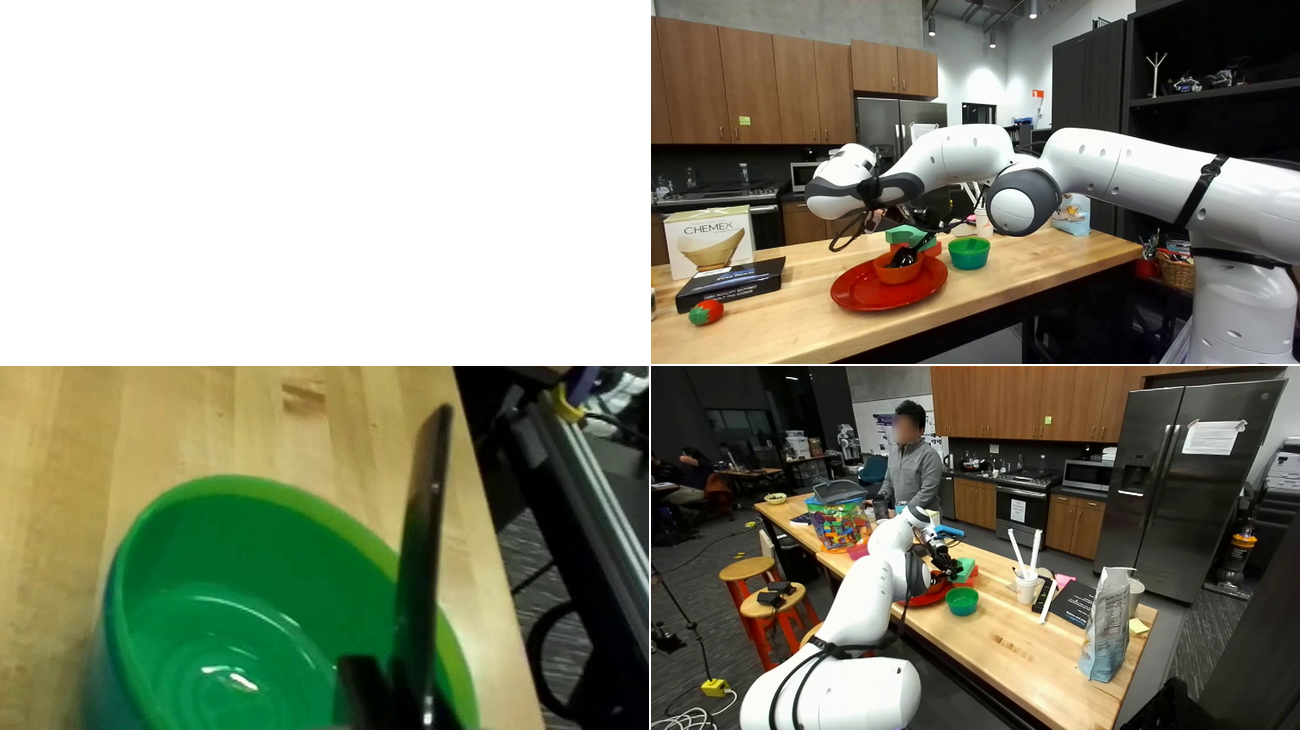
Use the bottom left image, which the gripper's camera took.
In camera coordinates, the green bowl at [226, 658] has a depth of 28.1 centimeters.
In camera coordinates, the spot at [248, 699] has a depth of 27.6 centimeters.
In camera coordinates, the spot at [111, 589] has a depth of 21.6 centimeters.
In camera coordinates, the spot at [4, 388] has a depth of 32.6 centimeters.
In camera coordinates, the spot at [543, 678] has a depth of 119.9 centimeters.
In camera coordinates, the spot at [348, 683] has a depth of 15.6 centimeters.
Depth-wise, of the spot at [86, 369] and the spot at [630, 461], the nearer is the spot at [86, 369].
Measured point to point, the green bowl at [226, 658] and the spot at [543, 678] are 98.9 centimeters apart.
